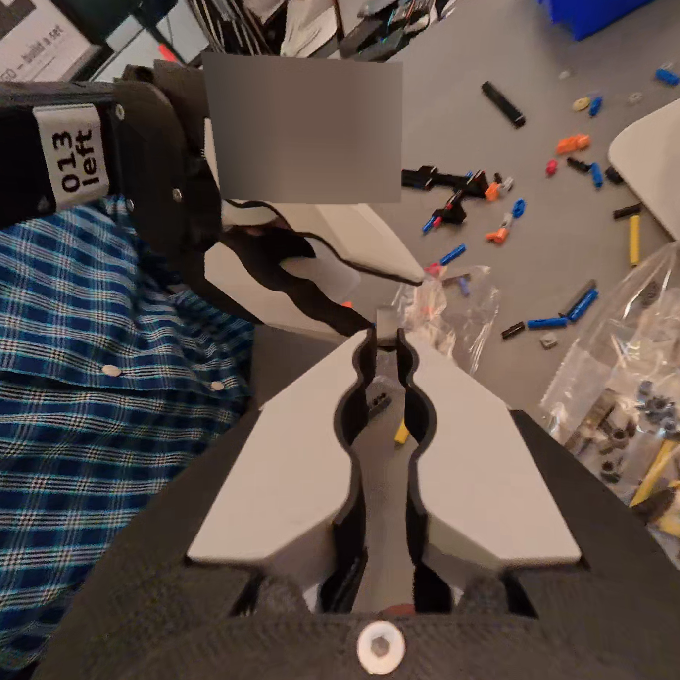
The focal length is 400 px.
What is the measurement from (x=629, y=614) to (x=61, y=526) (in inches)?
11.30

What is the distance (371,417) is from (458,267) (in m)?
0.140

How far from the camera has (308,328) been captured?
0.169 meters

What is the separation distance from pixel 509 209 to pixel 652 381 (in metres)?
0.186

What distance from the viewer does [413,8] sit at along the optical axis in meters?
0.719

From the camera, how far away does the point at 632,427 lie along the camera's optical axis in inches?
7.23

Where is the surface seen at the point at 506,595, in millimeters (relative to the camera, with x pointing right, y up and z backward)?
(25, -39, -54)

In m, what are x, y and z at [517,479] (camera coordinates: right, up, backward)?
(0.035, -0.027, -0.071)

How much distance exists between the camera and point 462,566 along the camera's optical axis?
6.3cm

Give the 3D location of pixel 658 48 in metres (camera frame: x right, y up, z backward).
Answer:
(0.268, 0.241, -0.323)

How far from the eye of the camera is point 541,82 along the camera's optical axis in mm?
392

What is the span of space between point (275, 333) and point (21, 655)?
290 mm

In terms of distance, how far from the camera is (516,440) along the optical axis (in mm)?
81

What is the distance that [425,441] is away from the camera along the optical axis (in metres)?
0.087

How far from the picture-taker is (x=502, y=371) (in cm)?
24.9

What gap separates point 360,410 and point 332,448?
0.023 meters

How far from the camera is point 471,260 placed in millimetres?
319

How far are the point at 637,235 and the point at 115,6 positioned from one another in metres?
4.129
